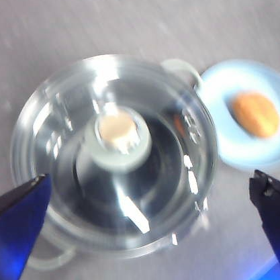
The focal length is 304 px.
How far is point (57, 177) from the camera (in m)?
0.391
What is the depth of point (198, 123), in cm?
39.7
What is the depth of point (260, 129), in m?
0.498
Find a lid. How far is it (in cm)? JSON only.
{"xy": [112, 154], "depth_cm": 31.7}
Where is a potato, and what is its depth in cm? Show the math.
Position in the image: (254, 113)
Edge pixels: (237, 94), (276, 134)
Size in the image = √((276 - 237)² + (134 - 94)²) = 56 px
Actual size ≈ 9.1 cm
Distance from the camera = focal length · actual size / size in the image = 304 · 9.1 / 56 = 49.4 cm
